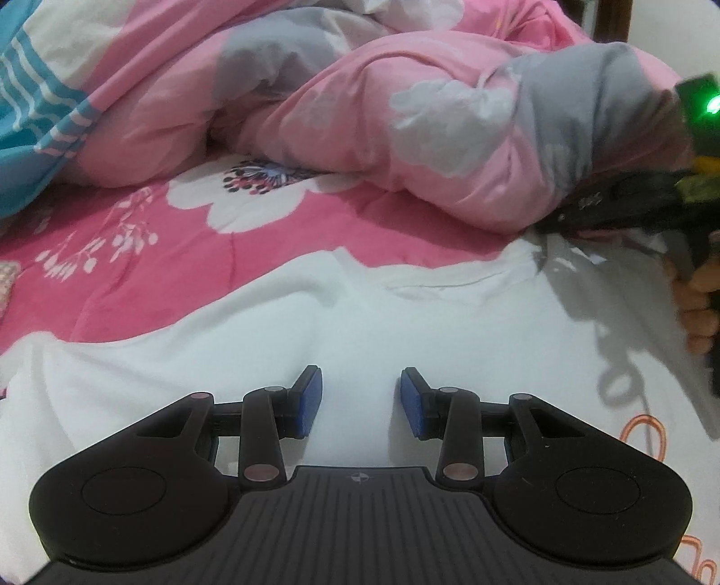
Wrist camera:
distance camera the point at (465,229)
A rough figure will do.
Roughly 26 centimeters.
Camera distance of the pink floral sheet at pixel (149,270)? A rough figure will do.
Roughly 22 centimeters.
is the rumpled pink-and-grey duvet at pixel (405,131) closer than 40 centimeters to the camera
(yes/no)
Yes.
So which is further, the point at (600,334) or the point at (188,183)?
The point at (188,183).
